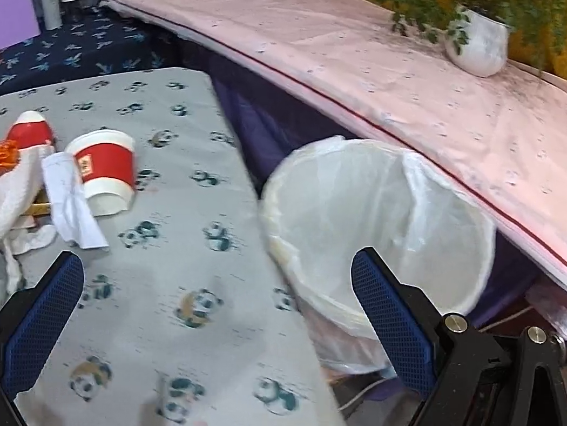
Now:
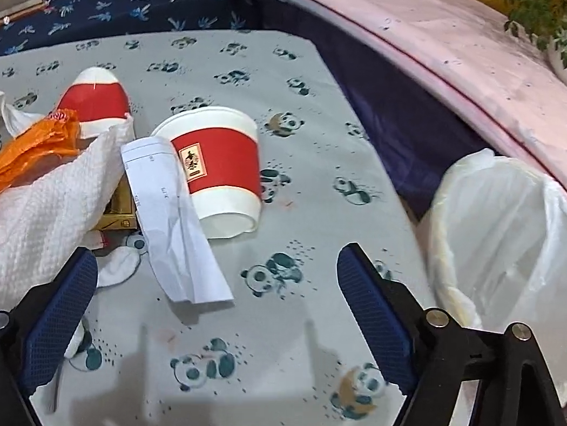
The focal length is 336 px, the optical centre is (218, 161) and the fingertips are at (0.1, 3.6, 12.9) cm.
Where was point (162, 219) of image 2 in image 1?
[60, 197]
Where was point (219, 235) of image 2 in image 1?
[104, 212]
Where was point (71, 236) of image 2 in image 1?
[10, 212]
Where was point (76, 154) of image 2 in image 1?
[14, 166]
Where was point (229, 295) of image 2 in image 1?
[104, 244]
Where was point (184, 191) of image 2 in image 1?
[78, 183]
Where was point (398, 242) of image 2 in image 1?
[237, 209]
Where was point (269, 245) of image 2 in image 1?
[138, 216]
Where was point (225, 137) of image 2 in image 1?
[108, 149]
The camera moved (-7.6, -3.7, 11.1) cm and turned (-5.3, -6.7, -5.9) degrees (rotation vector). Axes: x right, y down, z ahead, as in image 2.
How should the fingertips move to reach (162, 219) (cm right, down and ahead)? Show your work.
Match in image 1: (60, 197)
Lens distortion: noticeable, but triangulation still works here
Without the rotation = (60, 197) rotated by (5.3, 6.7, 5.9) degrees = (105, 151)
Shift in y = 151 - 219 = -68 px
Pixels from centre = 151 - 161 = -10 px
Depth = (focal length · move down - pixels from centre · move ahead) / shift = (336 · (-3.7) - (-10) · 11.1) / (-68) = (-1243.2 - (-111)) / (-68) = -1132.2 / (-68) = 16.7 cm
Right of the camera = (x - centre x) · depth / focal length = (162 - 218) · 16.7 / 336 = -2.8 cm
Down from the camera = (y - centre y) · depth / focal length = (219 - 161) · 16.7 / 336 = 2.9 cm
From the fingertips = (right, down, depth) - fingertips = (-2.8, 2.9, 16.7) - (0.1, 3.6, 12.9) = (-2.9, -0.7, 3.8) cm
Between the fingers? no
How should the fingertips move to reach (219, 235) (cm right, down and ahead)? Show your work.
Match in image 1: (104, 212)
Lens distortion: too large to triangulate
Depth by eye ≈ 21.3 cm
Right of the camera = (x - centre x) · depth / focal length = (219 - 218) · 21.3 / 336 = 0.1 cm
Down from the camera = (y - centre y) · depth / focal length = (235 - 161) · 21.3 / 336 = 4.7 cm
From the fingertips = (right, down, depth) - fingertips = (0.1, 4.7, 21.3) - (0.1, 3.6, 12.9) = (0.0, 1.1, 8.4) cm
Between the fingers? no
